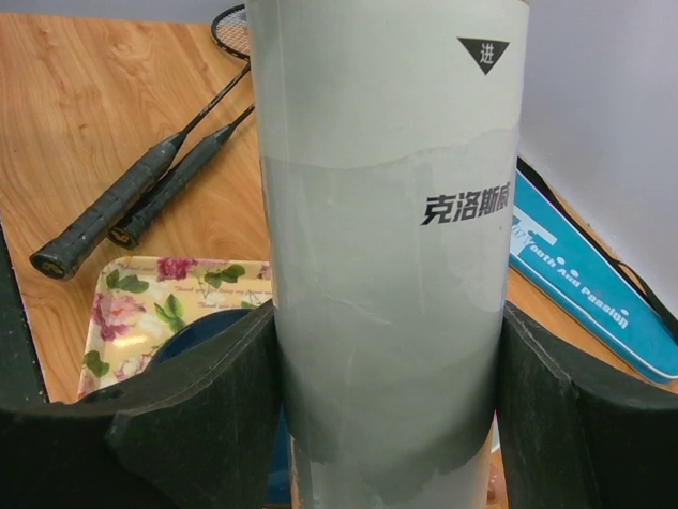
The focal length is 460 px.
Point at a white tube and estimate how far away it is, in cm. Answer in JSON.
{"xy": [389, 77], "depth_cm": 7.9}
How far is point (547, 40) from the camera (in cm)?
74.0
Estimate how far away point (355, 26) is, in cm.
7.7
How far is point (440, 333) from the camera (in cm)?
9.7
